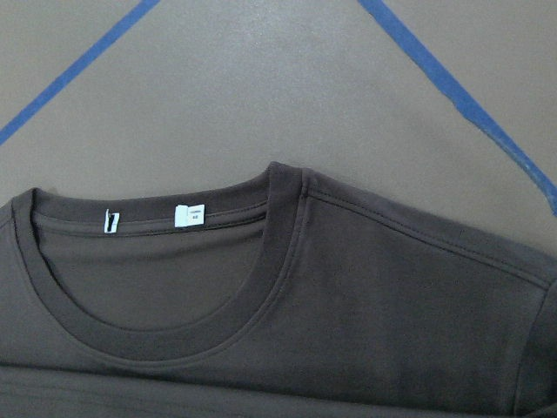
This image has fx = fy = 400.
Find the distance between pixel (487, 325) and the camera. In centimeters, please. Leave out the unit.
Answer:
19.9
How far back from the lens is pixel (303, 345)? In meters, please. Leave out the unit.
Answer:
0.221
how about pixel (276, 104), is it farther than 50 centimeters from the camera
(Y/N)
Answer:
N.
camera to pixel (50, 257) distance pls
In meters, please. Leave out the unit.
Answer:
0.269
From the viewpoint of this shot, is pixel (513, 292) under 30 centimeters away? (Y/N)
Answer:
Y.
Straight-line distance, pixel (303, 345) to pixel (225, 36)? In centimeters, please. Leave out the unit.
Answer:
19.6
